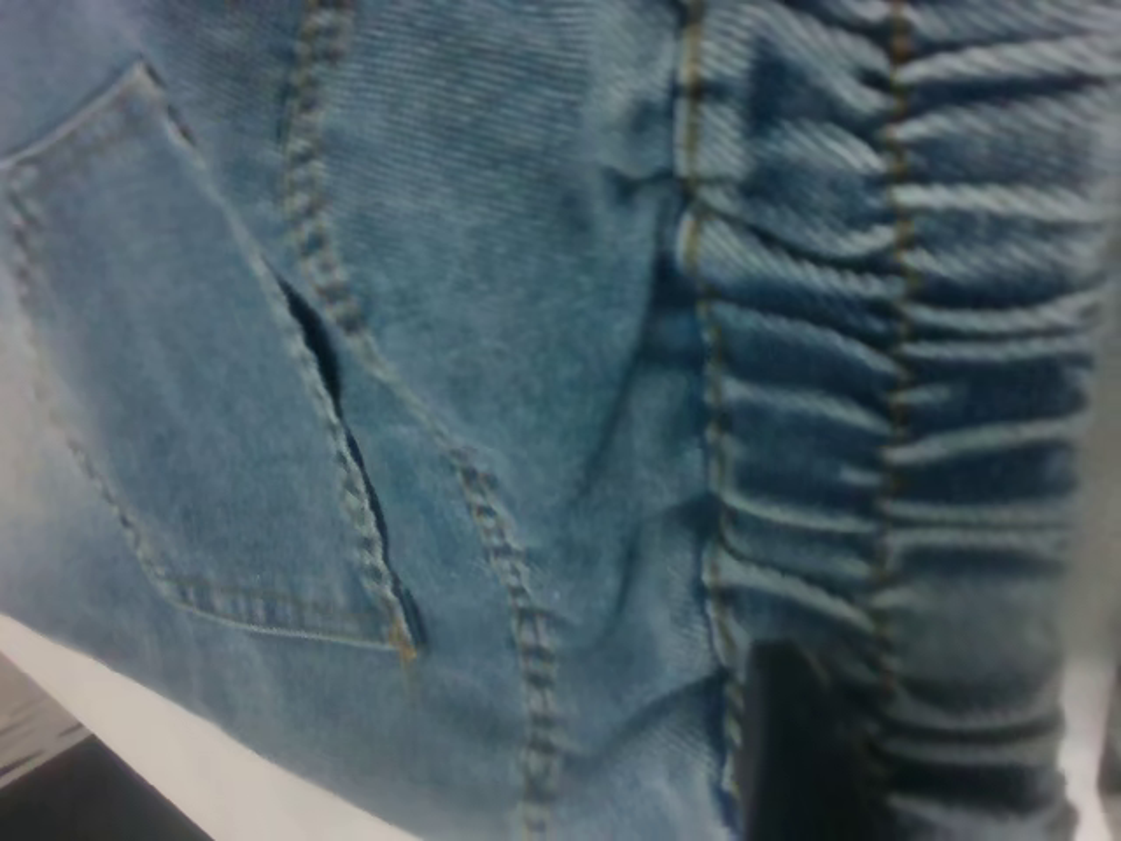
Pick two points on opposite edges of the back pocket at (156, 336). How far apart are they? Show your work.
Physical size ≈ 12.9 cm
Opposite edges: (40, 142), (339, 640)
Apparent size = sqrt((339 - 40)^2 + (640 - 142)^2) = 581 px
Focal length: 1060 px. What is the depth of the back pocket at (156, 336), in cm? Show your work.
Depth = focal length * physical size / apparent size = 1060 * 12.9 / 581 = 23.5 cm
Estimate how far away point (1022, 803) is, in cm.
11.0
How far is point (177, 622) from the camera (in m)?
0.285
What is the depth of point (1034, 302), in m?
0.098
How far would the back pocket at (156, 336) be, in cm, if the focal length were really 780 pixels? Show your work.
Depth = focal length * physical size / apparent size = 780 * 12.9 / 581 = 17.3 cm
